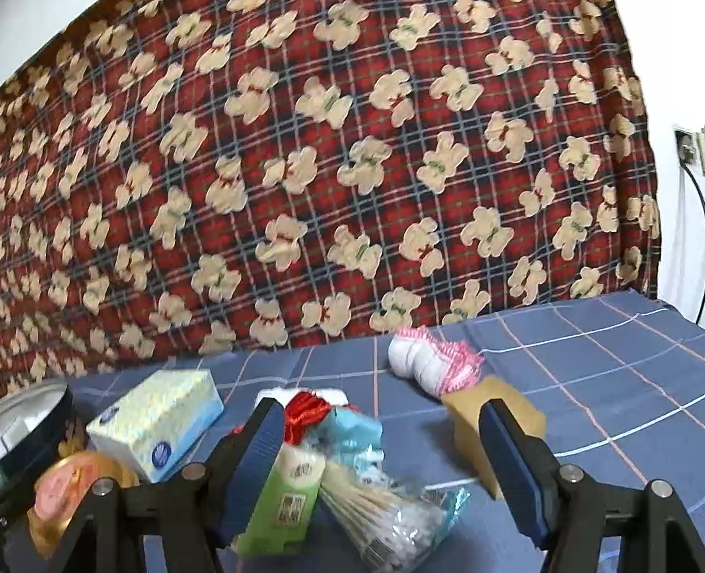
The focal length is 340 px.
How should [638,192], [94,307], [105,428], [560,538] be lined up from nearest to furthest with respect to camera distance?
[560,538]
[105,428]
[638,192]
[94,307]

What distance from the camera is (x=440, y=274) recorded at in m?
0.47

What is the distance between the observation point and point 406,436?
259mm

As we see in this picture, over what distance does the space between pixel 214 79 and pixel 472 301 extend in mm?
493

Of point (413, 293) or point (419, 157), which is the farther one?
point (413, 293)

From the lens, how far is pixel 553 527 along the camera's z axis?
0.05 m

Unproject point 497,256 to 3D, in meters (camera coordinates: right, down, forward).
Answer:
(0.206, -0.046, 0.456)

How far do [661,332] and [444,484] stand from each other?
350 mm

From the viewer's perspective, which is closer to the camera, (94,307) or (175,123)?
(175,123)

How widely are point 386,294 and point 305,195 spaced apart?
0.18 metres

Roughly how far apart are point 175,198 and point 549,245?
1.800 feet

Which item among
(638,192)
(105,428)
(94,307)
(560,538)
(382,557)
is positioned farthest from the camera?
(94,307)

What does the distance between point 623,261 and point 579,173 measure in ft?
0.57

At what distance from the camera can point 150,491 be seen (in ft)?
0.20

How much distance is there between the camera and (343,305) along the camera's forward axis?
0.49 meters

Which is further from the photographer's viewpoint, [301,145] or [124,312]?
[124,312]

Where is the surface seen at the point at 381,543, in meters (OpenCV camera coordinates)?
(0.013, 0.135, 0.142)

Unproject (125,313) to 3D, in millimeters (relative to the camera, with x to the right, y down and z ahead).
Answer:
(-382, 36, 476)

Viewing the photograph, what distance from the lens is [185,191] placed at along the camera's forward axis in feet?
1.39

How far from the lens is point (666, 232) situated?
430 mm

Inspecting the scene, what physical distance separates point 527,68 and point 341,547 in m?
0.59

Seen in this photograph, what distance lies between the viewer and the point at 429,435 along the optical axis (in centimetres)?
25.3

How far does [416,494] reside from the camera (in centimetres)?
16.8
